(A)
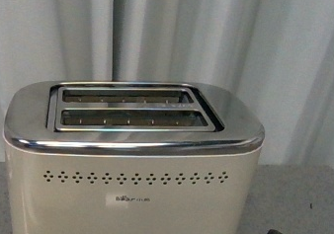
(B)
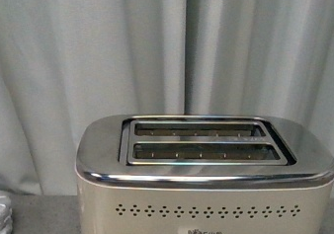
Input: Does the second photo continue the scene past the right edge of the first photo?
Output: No.
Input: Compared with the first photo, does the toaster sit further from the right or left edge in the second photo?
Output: Left.
